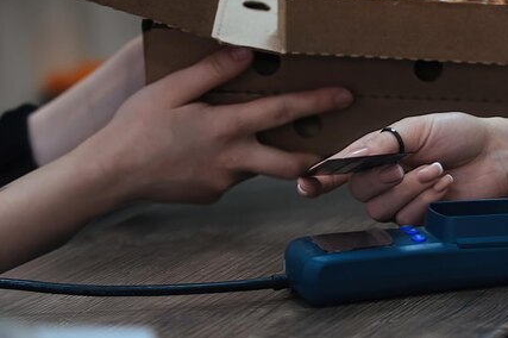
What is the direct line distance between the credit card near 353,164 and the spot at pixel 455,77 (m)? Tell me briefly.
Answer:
Just about 0.18 meters.
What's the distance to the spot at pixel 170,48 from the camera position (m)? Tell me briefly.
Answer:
1.23 meters.
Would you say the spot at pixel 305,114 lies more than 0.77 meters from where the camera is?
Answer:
Yes.
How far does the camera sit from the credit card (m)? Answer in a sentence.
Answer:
The camera is 1.09 meters from the credit card.
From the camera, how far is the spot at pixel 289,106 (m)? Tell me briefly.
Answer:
Roughly 1.23 meters.
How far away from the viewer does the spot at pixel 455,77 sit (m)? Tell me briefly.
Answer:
Roughly 1.25 meters.
